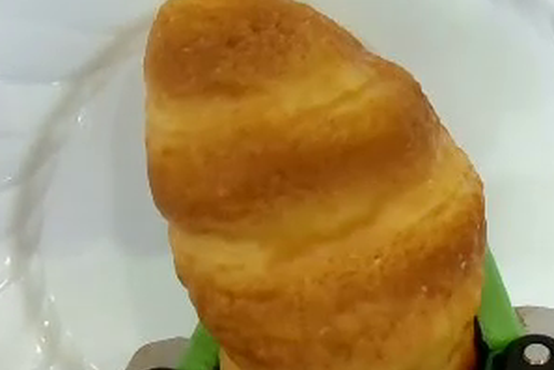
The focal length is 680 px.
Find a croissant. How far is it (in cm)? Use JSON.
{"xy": [316, 193], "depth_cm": 10.2}
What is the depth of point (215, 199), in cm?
10.2
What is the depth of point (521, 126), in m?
0.140
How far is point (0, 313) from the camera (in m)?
0.139
